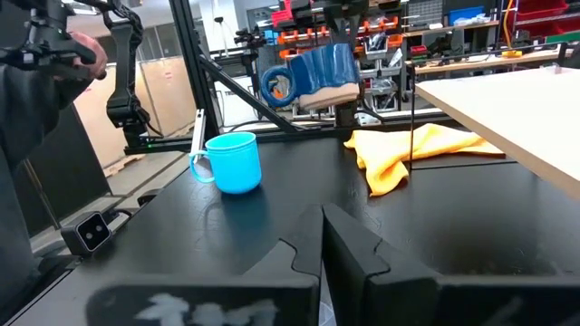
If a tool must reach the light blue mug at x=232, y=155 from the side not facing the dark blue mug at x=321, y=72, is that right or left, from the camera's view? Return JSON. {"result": "left"}
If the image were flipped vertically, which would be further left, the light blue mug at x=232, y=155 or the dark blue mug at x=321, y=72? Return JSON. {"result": "the light blue mug"}
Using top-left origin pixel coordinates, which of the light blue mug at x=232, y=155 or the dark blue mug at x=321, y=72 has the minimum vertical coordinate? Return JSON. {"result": "the dark blue mug"}
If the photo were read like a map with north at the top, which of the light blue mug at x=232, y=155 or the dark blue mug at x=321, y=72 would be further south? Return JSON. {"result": "the light blue mug"}
